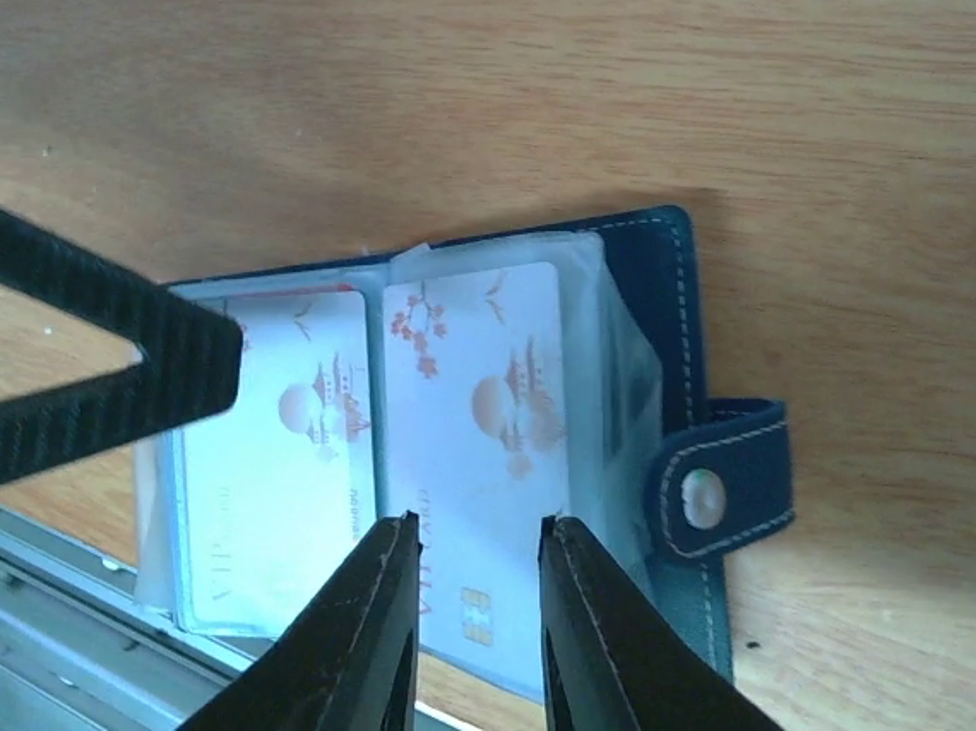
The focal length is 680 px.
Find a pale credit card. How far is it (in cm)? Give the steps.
Position in the image: (473, 341)
Edge pixels: (476, 273), (476, 671)
Span in pixels = 671 - 273 = 398 px
Real span ≈ 8.7 cm
Distance from the camera = focal length * real span / span in pixels = 680 * 8.7 / 398 = 14.9 cm
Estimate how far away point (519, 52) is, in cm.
16.5
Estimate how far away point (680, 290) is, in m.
0.141
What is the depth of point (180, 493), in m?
0.182
